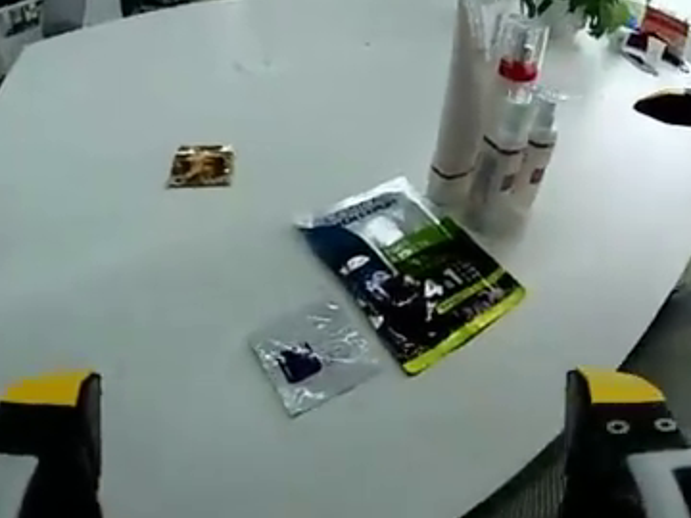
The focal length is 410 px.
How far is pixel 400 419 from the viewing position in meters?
0.225

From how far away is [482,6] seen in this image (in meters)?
0.232

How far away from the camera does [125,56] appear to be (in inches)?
23.44

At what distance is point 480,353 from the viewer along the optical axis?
0.257 meters

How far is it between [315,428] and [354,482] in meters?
0.039

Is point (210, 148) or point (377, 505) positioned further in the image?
point (210, 148)

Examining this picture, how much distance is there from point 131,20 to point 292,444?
1040 millimetres

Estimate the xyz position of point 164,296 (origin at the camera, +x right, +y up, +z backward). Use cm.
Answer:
(-12.9, -3.0, -27.0)

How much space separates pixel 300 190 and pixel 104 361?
0.221 m

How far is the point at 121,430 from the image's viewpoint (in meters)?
0.199

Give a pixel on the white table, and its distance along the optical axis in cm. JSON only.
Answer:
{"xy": [181, 292], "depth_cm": 27.4}

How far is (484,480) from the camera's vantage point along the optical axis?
19.8 centimetres

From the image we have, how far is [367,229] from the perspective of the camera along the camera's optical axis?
0.325 metres

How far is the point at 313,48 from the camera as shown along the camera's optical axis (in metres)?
0.624

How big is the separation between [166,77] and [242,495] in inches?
22.49

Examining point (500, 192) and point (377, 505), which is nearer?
point (377, 505)

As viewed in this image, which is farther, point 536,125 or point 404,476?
point 536,125

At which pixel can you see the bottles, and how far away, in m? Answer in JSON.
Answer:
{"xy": [507, 119], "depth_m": 0.264}

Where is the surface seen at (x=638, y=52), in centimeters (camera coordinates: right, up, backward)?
(99.7, 62.5, -95.0)
